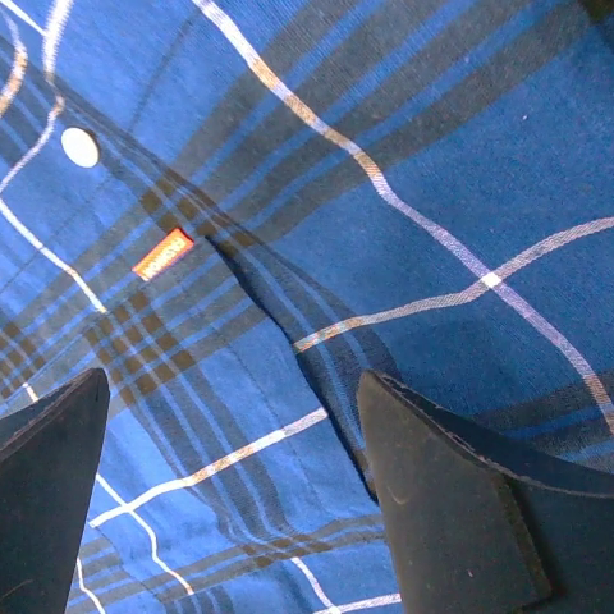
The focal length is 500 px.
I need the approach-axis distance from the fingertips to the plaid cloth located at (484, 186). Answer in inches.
0.5 inches

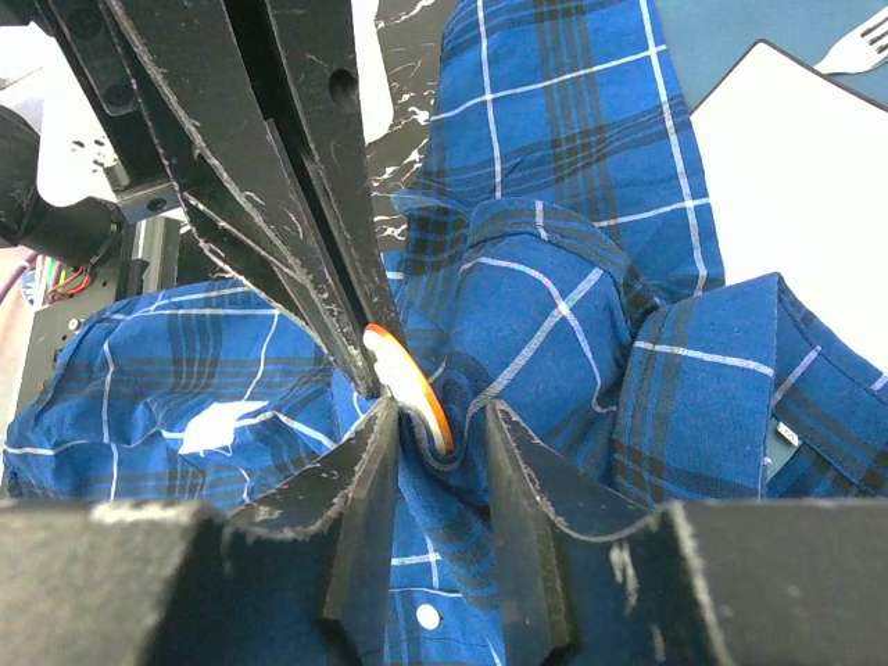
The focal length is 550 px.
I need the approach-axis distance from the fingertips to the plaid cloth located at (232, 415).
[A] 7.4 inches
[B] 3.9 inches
[B]

